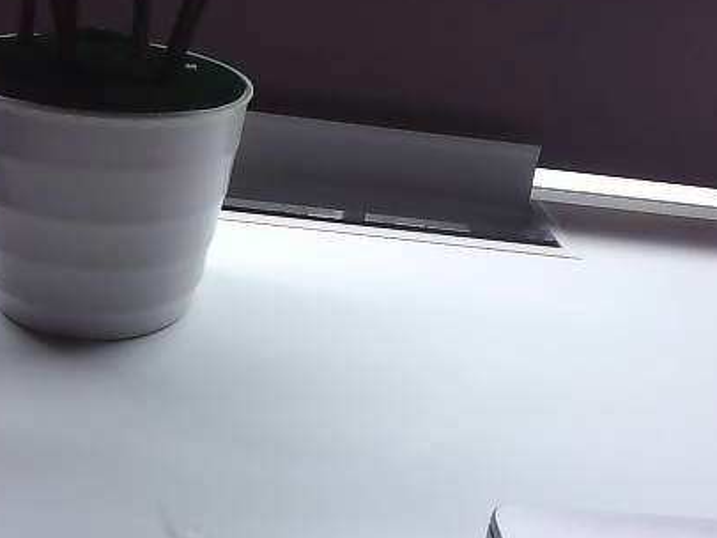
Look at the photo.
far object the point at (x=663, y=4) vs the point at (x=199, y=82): the point at (x=663, y=4)
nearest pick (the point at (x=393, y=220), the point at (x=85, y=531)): the point at (x=85, y=531)
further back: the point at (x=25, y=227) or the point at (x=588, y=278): the point at (x=588, y=278)
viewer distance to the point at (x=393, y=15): 681 mm
